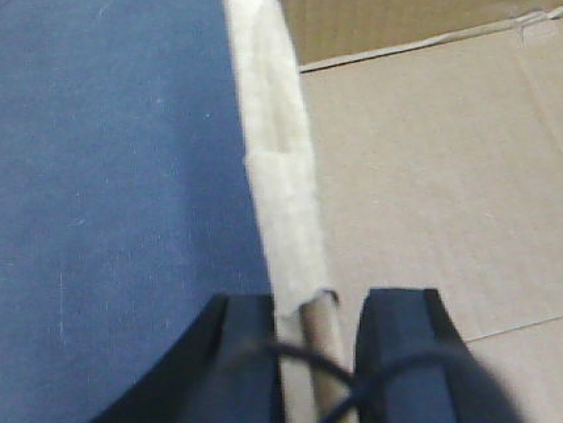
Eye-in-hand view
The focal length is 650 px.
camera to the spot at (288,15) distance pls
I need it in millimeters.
287

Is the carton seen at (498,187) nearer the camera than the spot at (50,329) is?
yes

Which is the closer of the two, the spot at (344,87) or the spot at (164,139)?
spot at (344,87)

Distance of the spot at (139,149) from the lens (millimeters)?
546

